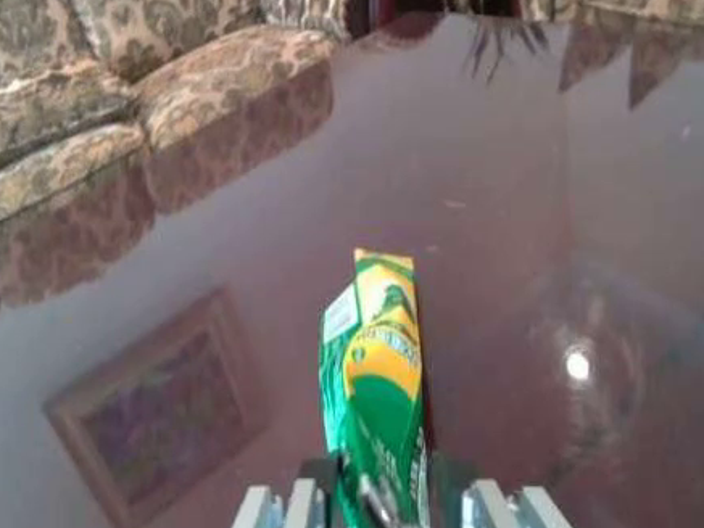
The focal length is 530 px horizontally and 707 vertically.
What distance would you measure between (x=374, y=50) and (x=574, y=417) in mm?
705

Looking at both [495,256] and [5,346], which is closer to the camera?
[495,256]

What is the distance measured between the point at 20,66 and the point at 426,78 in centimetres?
132.2

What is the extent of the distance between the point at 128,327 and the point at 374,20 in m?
1.070

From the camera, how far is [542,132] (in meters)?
0.551

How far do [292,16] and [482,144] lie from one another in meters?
1.162

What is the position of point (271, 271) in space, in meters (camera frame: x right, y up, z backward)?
(-0.077, -0.006, -0.507)

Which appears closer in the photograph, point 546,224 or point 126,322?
point 546,224

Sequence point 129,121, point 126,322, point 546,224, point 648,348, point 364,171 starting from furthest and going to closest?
point 129,121
point 364,171
point 126,322
point 546,224
point 648,348

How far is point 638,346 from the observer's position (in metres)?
0.320

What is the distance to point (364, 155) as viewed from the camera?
633mm

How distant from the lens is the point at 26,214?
107.9 centimetres

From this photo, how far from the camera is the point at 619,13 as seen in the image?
1.006m

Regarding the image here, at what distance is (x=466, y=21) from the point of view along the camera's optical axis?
2.949 feet

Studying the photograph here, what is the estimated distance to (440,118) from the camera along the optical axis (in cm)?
64.8

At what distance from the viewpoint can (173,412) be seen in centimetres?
40.3

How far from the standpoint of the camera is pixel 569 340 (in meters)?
0.340

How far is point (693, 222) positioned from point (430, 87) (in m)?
0.401

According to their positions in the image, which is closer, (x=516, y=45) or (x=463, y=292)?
(x=463, y=292)

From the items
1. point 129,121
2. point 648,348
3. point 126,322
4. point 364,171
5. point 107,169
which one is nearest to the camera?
point 648,348

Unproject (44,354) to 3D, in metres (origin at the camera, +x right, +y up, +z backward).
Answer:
(-0.302, -0.067, -0.514)

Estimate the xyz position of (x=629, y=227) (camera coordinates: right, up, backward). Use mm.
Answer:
(215, 21, -404)

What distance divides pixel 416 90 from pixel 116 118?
0.889 m
